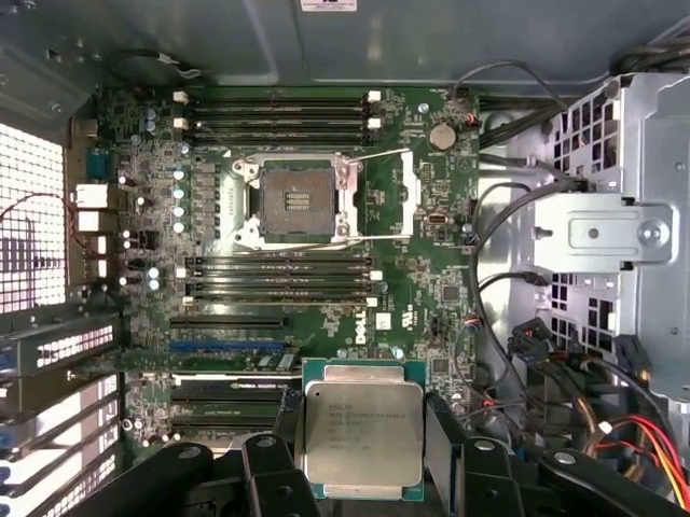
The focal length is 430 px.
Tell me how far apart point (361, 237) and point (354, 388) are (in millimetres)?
175

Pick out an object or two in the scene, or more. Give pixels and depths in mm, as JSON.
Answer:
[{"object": "cpu", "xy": [363, 431], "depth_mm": 153}]

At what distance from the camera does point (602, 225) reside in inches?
10.19

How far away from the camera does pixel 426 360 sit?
34.5cm

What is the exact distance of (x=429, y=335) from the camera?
343 mm

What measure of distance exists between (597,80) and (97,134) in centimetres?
38.1

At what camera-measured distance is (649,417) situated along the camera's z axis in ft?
0.829

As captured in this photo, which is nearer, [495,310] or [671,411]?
[671,411]

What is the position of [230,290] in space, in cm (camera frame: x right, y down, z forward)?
(-9.0, 1.9, 34.1)

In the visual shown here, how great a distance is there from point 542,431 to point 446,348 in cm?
9.3

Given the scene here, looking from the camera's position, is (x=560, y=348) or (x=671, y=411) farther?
(x=560, y=348)

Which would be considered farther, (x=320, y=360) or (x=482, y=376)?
(x=482, y=376)

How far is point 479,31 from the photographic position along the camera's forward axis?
25.9cm

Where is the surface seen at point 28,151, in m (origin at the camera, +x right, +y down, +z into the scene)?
(-0.202, -0.074, 0.272)

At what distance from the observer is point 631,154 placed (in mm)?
260

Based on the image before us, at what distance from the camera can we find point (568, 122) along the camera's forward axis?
0.323 meters

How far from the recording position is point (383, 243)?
1.121 ft

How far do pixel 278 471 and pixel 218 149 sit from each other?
0.297 metres
